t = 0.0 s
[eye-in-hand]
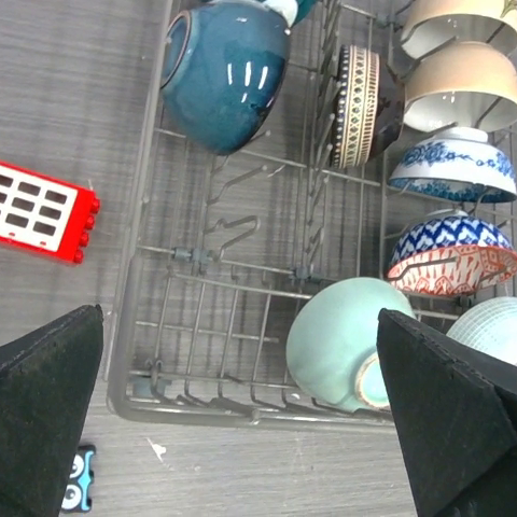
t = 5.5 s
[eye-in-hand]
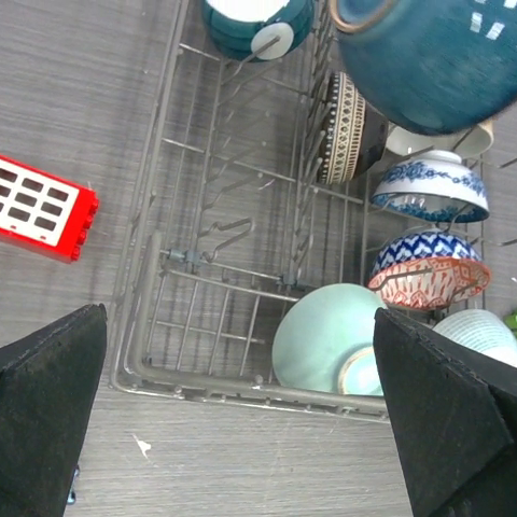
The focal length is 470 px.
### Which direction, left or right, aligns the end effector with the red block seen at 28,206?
left

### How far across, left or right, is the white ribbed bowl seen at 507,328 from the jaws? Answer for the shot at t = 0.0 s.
9.0 in right

